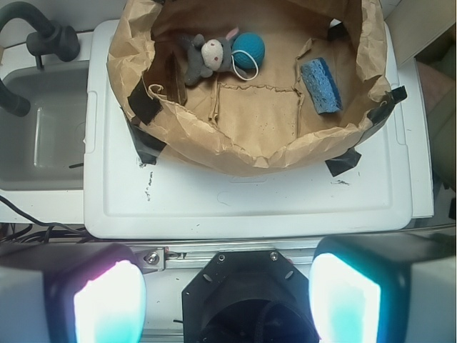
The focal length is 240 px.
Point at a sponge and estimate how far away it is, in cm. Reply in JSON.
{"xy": [320, 86], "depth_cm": 27.2}
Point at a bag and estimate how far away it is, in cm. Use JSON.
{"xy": [213, 146], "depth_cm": 16.8}
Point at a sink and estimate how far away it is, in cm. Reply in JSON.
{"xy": [42, 128], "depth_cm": 35.0}
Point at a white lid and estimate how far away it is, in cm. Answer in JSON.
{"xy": [250, 201], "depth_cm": 28.9}
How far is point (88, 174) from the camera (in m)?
0.300
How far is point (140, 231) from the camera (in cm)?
29.1
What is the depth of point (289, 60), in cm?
30.1
